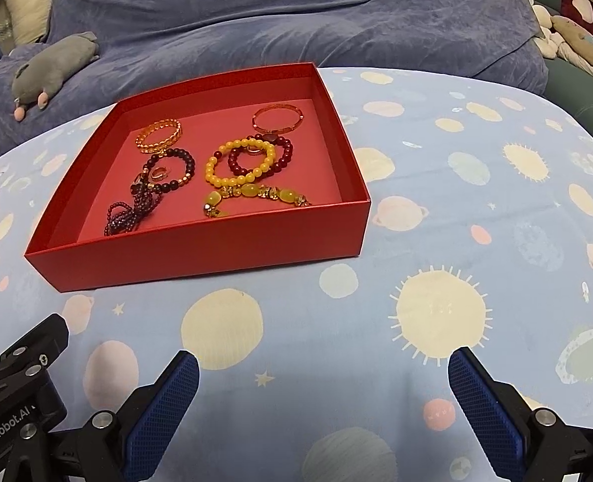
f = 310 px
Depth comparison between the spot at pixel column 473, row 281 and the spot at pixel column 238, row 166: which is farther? the spot at pixel column 238, row 166
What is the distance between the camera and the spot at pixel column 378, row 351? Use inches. 6.4 inches
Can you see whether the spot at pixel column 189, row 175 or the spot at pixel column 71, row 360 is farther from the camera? the spot at pixel column 189, row 175
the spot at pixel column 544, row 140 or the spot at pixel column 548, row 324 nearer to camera the spot at pixel column 548, row 324
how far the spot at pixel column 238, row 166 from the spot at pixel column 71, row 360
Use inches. 8.0 inches
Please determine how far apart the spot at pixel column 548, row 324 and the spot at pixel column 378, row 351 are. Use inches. 5.1 inches
